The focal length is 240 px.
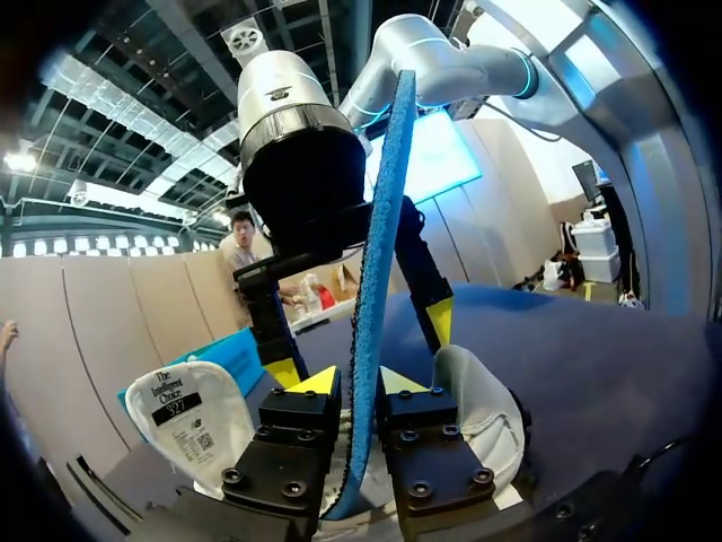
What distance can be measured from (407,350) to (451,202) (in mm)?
1981

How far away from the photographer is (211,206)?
6117 millimetres

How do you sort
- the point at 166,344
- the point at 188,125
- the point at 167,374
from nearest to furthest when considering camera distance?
the point at 167,374
the point at 166,344
the point at 188,125

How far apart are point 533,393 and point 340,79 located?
253.71 inches

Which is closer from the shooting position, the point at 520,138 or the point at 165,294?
the point at 165,294

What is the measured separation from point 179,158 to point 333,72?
4169 mm

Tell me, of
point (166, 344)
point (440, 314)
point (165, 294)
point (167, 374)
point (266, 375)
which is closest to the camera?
point (167, 374)

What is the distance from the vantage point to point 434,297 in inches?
5.95

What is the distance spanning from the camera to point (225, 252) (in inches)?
99.14

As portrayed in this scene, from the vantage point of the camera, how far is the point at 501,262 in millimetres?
2093

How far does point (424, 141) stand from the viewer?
1.642 meters

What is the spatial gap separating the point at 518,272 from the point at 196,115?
689.4 centimetres

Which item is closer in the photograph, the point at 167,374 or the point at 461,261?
the point at 167,374

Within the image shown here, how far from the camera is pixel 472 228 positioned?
206.4cm

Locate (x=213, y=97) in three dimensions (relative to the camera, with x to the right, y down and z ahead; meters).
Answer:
(-3.388, -4.172, 3.589)

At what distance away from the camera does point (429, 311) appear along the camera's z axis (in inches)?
5.90

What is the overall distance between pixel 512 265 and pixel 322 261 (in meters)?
2.526

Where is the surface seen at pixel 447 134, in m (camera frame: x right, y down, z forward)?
(0.706, -1.132, 1.573)

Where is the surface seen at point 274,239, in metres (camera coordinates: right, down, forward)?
(-0.060, -0.026, 0.162)

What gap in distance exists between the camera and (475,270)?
2.102 m

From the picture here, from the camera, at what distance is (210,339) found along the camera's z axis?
2.184 m

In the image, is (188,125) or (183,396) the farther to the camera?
(188,125)

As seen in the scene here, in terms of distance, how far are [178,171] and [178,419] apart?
22.054 feet
